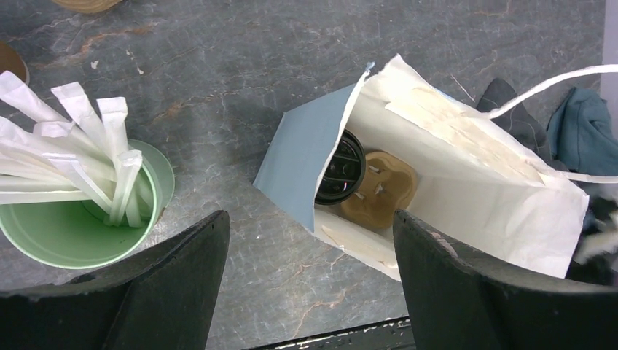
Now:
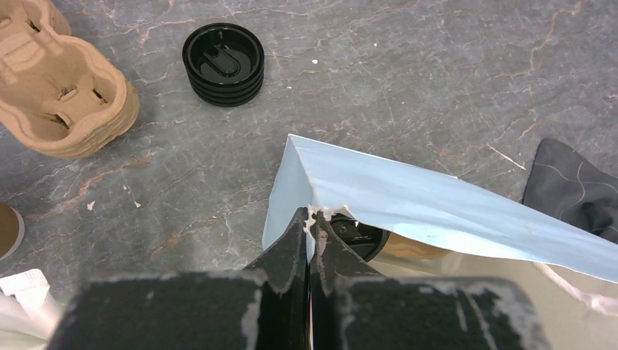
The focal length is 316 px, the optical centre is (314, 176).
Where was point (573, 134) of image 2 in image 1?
[519, 79]
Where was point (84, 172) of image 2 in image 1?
[85, 29]
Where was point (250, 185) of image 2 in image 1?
[246, 72]
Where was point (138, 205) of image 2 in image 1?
[141, 72]
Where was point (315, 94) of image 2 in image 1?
out of view
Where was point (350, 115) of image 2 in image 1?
[343, 23]
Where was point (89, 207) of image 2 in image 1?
[93, 65]
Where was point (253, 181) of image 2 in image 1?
[249, 69]
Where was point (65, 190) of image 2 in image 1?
[67, 44]
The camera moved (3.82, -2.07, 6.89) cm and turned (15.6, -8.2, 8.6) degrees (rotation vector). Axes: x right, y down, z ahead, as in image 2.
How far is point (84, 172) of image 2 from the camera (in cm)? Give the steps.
Match in image 1: (85, 29)
Lens distortion: small
Without the rotation = (85, 29) rotated by (-15.6, 8.2, -8.6) degrees = (150, 158)
Parallax in x = 150 - 84 = 66 px
Pixels from centre = 150 - 314 = -164 px
Depth = (focal length * move right - pixels from centre * move ahead) / parallax = (316 * 3.82 - (-164) * 6.89) / 66 = (1207.12 - (-1129.96)) / 66 = 2337.08 / 66 = 35.4 cm
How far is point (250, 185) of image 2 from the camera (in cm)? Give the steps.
Match in image 1: (246, 72)
Lens distortion: small
Without the rotation = (246, 72) rotated by (-15.6, 8.2, -8.6) degrees = (287, 170)
Parallax in x = 287 - 250 = 37 px
Pixels from centre = 287 - 314 = -27 px
Depth = (focal length * move right - pixels from centre * move ahead) / parallax = (316 * 3.82 - (-27) * 6.89) / 37 = (1207.12 - (-186.03)) / 37 = 1393.15 / 37 = 37.7 cm
